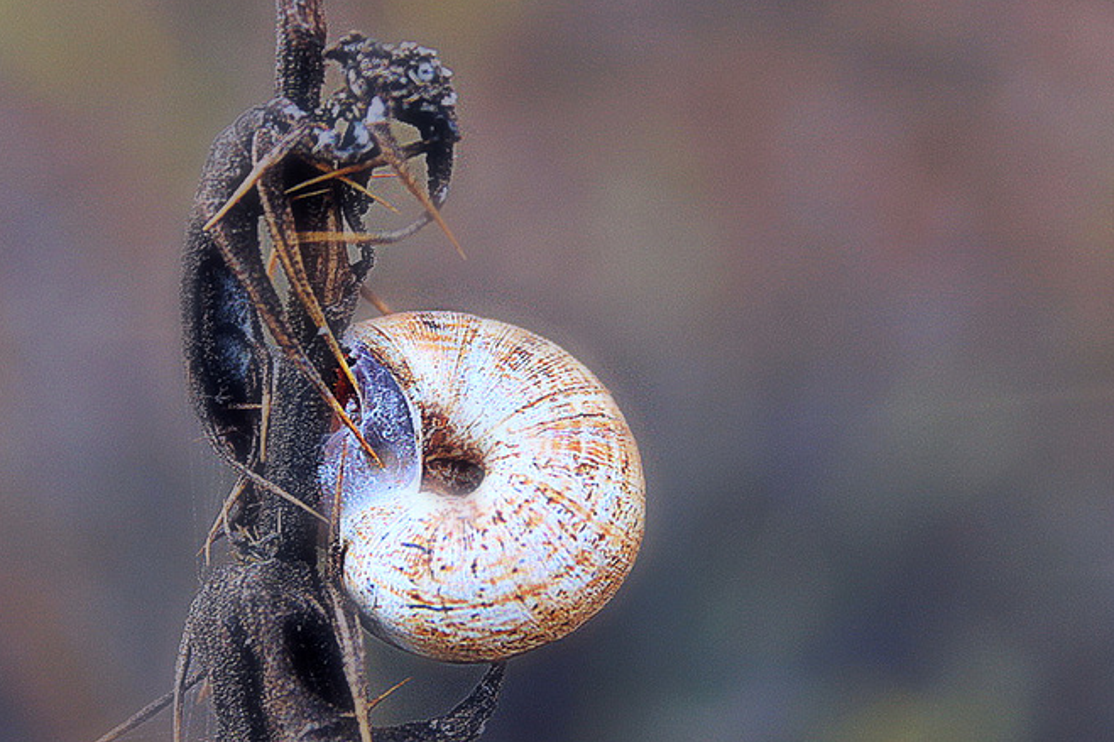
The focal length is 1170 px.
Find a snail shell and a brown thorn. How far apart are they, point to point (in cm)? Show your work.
Snail shell: at (480, 485), depth ≈ 5.1 cm
Brown thorn: at (354, 653), depth ≈ 4.9 cm
Difference across the image ≈ 0.9 cm
Depth difference = 5.1 - 4.9 = 0.2 cm
Total distance = √(difference across the image² + depth difference²) = √(0.9² + 0.2²) = 0.9 cm
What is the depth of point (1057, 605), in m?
0.069
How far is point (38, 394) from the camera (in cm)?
6.6
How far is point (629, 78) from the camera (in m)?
0.064
